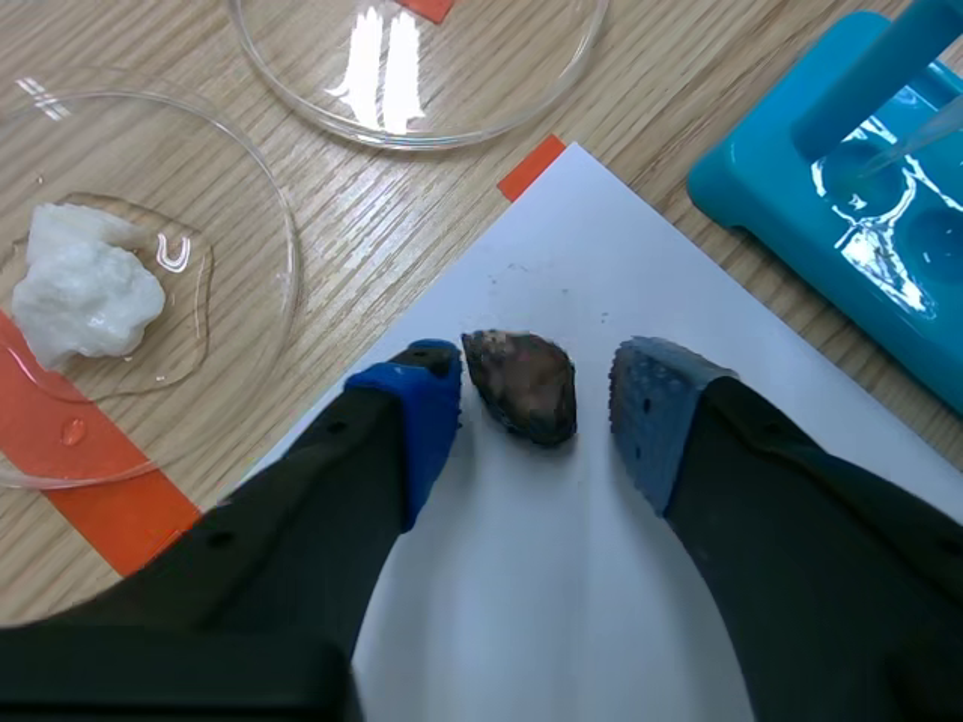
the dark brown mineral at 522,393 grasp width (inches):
0.8
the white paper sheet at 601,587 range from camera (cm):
12.2
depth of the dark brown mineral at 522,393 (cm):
12.4
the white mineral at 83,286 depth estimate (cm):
11.5
